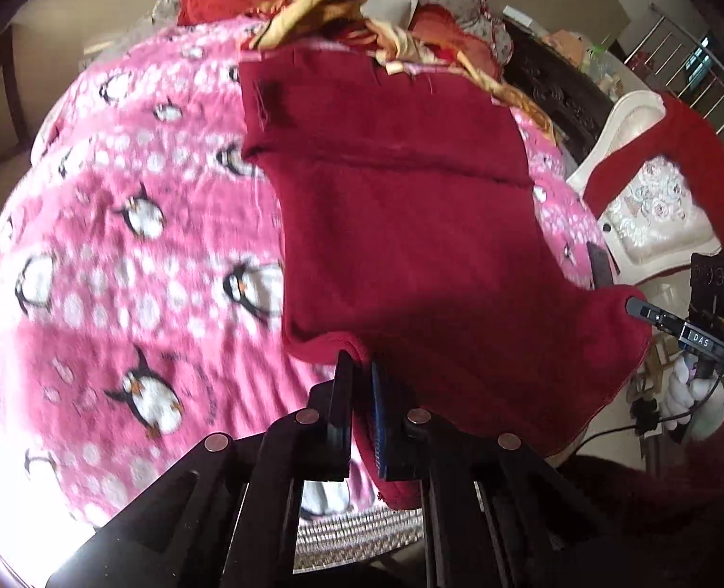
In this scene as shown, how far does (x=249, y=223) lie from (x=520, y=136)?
38.8 centimetres

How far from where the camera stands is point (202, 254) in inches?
7.49

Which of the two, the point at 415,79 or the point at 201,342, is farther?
the point at 415,79

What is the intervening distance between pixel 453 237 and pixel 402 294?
0.291ft

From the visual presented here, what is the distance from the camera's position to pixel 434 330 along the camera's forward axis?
218 millimetres

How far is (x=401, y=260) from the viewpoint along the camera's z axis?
234 millimetres

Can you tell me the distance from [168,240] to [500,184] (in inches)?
14.27

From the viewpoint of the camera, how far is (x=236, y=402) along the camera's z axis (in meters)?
0.163

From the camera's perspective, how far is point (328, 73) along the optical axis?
0.271 m

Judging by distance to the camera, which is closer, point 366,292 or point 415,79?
point 366,292

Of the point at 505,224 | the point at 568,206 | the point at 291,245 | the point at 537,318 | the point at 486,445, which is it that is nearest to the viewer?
the point at 486,445

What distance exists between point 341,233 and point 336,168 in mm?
71

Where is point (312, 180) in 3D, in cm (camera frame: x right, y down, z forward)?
(-4.2, -9.6, 23.2)

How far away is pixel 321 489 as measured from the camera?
166 millimetres

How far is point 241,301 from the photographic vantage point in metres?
0.190

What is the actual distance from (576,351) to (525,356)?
3.49 inches

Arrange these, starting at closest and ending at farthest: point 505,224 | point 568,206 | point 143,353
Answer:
point 143,353
point 505,224
point 568,206

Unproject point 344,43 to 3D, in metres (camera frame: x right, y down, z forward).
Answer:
(-0.026, -0.386, 0.326)

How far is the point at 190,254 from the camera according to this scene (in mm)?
186

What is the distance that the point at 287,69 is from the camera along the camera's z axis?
0.250 m

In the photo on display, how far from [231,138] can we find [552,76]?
139.8 centimetres

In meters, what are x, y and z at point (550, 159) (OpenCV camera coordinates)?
(0.474, -0.334, 0.567)

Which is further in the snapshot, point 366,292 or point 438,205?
point 438,205
